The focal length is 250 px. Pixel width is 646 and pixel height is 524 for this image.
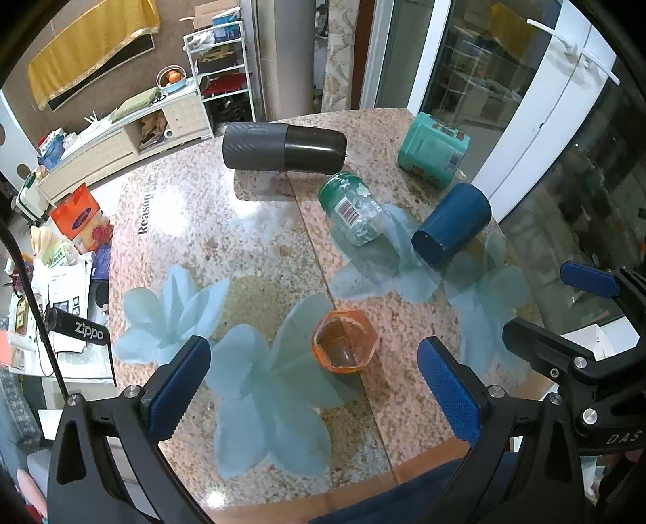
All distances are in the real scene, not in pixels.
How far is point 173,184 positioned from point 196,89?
4.313 feet

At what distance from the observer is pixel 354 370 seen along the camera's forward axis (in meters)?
0.246

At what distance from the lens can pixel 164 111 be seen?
1155mm

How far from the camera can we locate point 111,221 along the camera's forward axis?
68.6 centimetres

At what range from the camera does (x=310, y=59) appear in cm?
113.5

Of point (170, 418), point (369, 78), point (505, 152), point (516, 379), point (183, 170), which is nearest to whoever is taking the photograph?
point (170, 418)

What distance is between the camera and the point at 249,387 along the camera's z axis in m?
0.251

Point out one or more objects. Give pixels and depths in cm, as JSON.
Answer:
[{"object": "green lid", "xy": [336, 189], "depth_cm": 28.6}, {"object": "small orange cup", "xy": [345, 342], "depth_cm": 27.5}, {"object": "black cylindrical flask", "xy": [285, 146], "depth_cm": 31.2}, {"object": "dark blue cup", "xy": [451, 226], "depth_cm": 27.3}, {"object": "teal tub", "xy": [432, 150], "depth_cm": 30.5}, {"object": "granite table", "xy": [202, 226], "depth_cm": 33.1}]

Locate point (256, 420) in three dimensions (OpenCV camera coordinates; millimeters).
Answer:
(-69, 172, 236)

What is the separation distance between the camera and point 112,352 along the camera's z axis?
0.250 meters

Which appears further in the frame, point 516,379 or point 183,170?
point 183,170

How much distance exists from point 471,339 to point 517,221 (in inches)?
44.67

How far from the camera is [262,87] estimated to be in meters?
1.277

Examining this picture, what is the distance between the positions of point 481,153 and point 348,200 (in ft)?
6.707

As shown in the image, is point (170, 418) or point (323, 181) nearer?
point (170, 418)

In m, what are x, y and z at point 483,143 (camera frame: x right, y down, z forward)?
(1.476, -1.112, 1.640)

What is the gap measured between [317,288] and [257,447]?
207mm

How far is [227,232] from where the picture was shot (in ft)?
1.074
